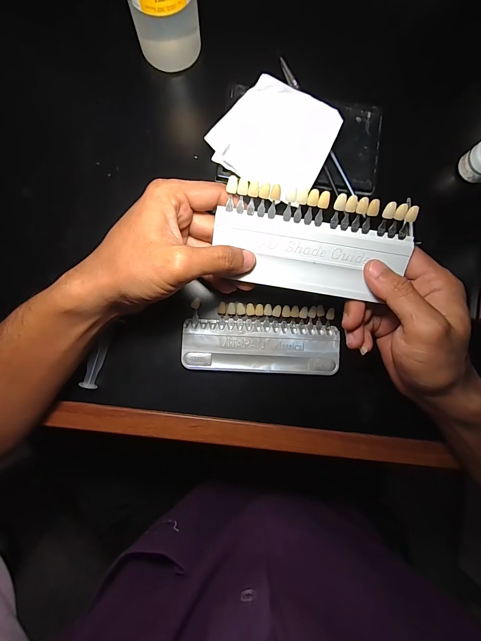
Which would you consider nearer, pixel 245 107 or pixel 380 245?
pixel 380 245

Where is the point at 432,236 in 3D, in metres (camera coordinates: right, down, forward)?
(0.226, -0.099, 0.343)

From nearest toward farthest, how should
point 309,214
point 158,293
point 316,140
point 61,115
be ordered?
point 158,293 < point 309,214 < point 316,140 < point 61,115

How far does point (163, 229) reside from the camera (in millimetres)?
200

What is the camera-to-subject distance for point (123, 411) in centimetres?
27.3

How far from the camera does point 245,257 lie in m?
0.219

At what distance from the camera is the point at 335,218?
21.9 centimetres

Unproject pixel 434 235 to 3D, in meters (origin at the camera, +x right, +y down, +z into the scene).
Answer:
(0.227, -0.100, 0.341)

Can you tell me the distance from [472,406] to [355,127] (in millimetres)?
264

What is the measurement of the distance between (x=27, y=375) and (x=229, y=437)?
174 millimetres

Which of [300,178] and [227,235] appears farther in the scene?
[300,178]

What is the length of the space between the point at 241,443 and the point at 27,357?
0.192m

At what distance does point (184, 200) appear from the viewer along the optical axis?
21.0cm

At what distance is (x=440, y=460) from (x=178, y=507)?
0.290 m

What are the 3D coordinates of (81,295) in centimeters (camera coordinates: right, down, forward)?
(-10.7, -1.7, 19.5)

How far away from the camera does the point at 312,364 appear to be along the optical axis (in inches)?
11.03

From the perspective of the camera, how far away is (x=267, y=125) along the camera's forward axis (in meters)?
0.267

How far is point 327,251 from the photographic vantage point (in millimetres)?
224

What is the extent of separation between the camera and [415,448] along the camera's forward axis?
0.282 m

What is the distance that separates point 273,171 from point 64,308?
0.214 metres

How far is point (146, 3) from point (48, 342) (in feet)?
0.918

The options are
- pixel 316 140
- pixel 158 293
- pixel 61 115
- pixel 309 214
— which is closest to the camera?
pixel 158 293

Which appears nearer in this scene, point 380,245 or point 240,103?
point 380,245
